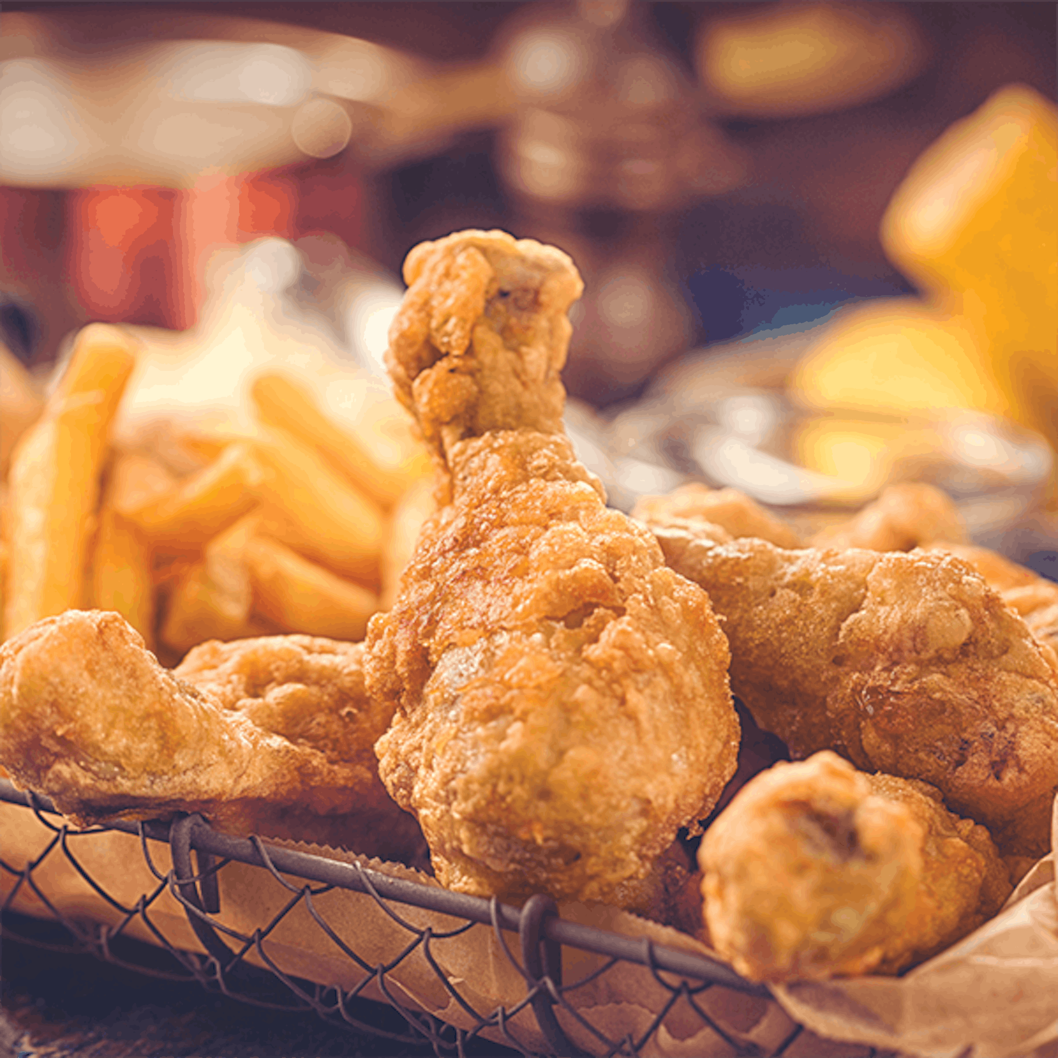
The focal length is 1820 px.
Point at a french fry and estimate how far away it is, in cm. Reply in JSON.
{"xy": [126, 543], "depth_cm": 41.2}
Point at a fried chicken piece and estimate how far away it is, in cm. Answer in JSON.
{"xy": [535, 612], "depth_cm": 30.4}
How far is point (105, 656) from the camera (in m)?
0.30
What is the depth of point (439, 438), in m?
0.34
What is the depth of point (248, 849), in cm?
31.0
